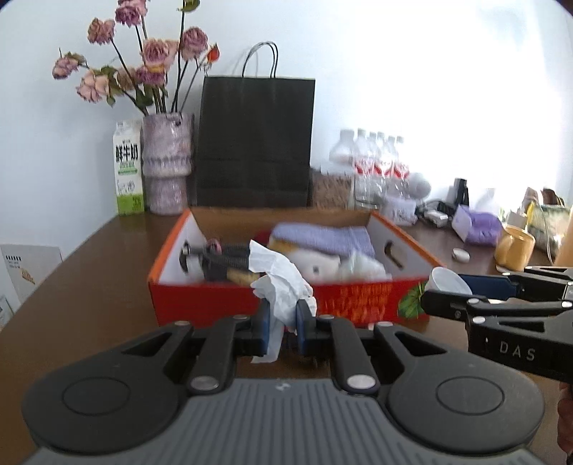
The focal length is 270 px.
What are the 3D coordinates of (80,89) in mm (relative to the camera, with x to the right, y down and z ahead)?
(-401, -294, 348)

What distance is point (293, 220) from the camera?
45.3cm

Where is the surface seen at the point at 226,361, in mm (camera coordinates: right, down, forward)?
(-16, 34, 67)

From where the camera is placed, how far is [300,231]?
0.378m

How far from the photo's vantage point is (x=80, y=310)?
0.262 m

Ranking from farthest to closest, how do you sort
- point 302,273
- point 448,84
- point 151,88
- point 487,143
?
point 487,143, point 448,84, point 151,88, point 302,273

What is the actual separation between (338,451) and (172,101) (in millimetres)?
655

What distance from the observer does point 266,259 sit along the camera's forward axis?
0.486 feet

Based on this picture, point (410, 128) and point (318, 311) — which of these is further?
point (410, 128)

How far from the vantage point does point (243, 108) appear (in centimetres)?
53.5

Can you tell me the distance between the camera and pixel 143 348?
2.94 inches

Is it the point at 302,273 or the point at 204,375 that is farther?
the point at 302,273

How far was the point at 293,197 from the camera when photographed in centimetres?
61.2

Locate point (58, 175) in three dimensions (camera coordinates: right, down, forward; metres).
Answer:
(-0.715, -0.203, 0.608)

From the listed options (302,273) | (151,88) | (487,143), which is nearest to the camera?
(302,273)

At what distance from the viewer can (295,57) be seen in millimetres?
581

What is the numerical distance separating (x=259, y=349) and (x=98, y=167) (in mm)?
795

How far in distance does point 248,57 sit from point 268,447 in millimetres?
708

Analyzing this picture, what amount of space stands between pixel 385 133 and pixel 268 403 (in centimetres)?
76.1

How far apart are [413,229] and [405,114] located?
0.345 meters

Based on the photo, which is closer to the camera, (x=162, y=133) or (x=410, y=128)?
(x=162, y=133)

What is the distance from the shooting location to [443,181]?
76.2 cm

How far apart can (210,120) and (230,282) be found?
0.407 m
